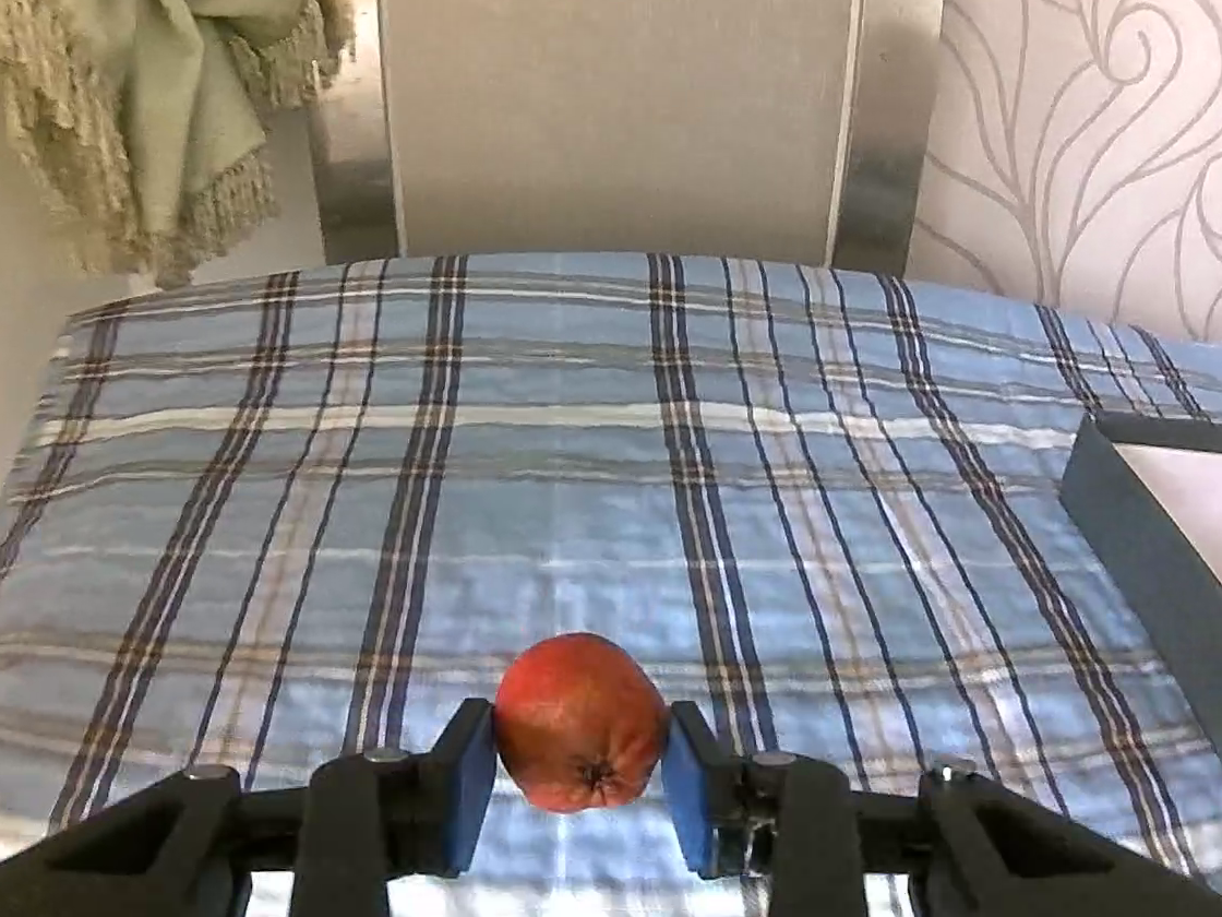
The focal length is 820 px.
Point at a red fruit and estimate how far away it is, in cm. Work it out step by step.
Position in the image: (579, 719)
Edges: (568, 633), (592, 806)
Size in the image = sqrt((592 - 568)**2 + (806 - 633)**2) = 175 px
Physical size ~ 3.0 cm
Depth = focal length * physical size / size in the image = 820 * 3.0 / 175 = 14.1 cm
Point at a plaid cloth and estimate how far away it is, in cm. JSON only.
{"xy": [288, 517], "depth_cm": 29.3}
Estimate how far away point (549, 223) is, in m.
0.503
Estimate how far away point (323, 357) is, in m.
0.370
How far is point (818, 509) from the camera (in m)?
0.302
